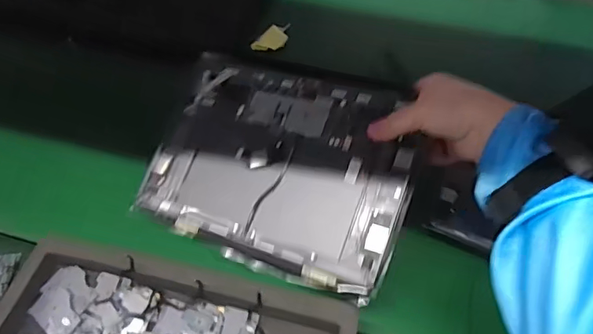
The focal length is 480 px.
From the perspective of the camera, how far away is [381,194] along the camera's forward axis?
16.20 inches

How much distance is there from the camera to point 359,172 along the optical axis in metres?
0.423

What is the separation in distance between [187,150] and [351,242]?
19.1 centimetres

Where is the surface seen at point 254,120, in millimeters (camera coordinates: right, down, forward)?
(-41, -46, 471)

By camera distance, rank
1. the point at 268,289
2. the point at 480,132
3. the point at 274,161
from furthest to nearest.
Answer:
the point at 274,161, the point at 268,289, the point at 480,132

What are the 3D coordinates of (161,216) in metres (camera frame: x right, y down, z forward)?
(-0.134, 0.049, 0.476)

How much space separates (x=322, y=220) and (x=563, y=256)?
0.631 feet

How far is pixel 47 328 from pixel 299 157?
0.839 feet

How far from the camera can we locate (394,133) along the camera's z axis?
1.334ft

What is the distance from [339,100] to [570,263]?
0.786 feet

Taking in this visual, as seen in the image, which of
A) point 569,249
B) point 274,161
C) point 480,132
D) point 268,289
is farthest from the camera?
point 274,161

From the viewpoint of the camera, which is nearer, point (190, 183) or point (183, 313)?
point (183, 313)

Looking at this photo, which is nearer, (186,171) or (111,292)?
(111,292)

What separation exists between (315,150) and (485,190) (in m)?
0.154

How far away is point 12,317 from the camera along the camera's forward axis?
1.284 feet

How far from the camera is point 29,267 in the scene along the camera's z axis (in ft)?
1.337

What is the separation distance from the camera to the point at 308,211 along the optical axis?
0.425m

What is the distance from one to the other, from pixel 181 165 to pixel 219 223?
7.7 cm

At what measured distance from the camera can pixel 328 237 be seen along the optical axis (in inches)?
16.22

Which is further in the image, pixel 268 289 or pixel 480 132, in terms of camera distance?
pixel 268 289

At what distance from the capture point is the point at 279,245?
42.2 cm

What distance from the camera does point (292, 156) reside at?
1.475ft

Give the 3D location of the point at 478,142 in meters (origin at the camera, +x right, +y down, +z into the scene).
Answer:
(0.141, -0.019, 0.374)
